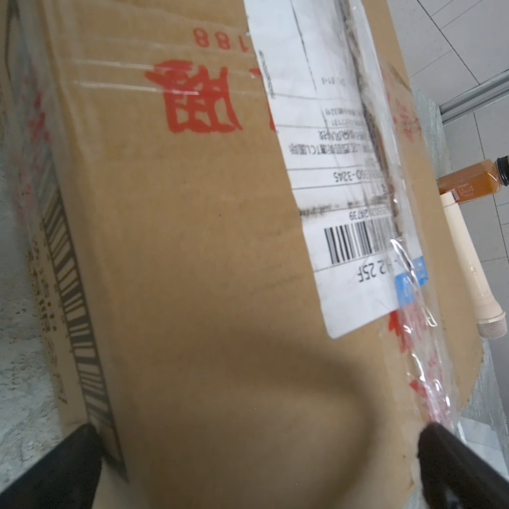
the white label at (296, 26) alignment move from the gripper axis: Right by 15 millimeters / up by 102 millimeters.
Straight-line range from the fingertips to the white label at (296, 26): 126 millimeters.
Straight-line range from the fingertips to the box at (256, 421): 14 millimeters.
